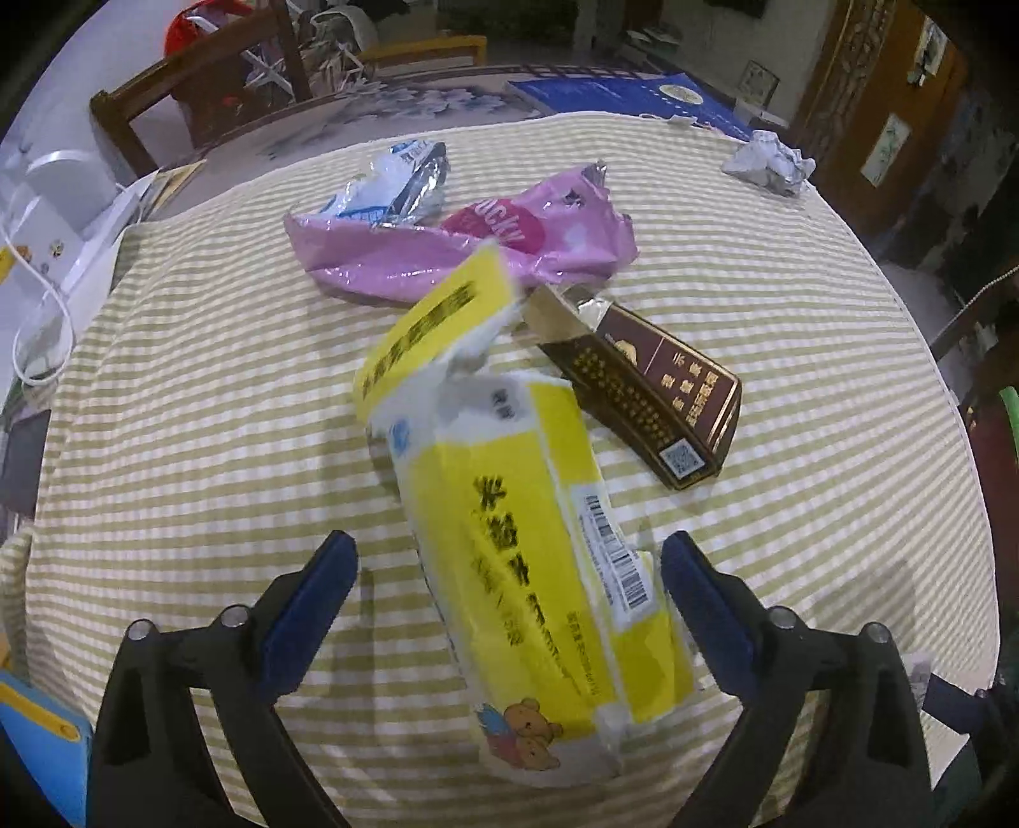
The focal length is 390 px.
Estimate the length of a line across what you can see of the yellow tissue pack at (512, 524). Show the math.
Real size ≈ 5.5 cm
Edges: (420, 557), (605, 491)
Apparent size = √((605 − 420)² + (557 − 491)²) = 196 px
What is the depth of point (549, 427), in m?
0.109
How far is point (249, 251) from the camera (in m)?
0.187
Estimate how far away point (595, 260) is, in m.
0.142
